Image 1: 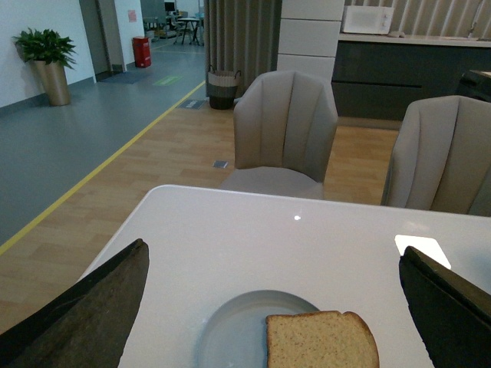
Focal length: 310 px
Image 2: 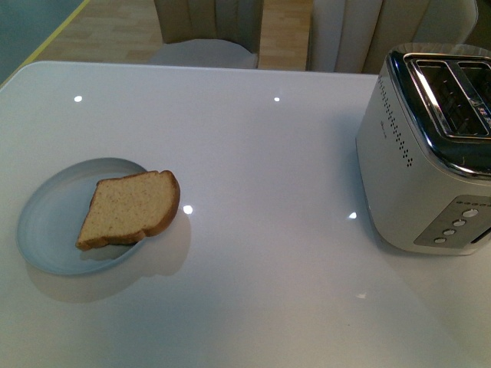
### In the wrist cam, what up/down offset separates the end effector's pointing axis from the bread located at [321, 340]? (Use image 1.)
30.0 cm down.

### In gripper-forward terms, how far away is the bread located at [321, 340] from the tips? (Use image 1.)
~16.5 cm.

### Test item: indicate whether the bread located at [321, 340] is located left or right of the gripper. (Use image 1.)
Right.

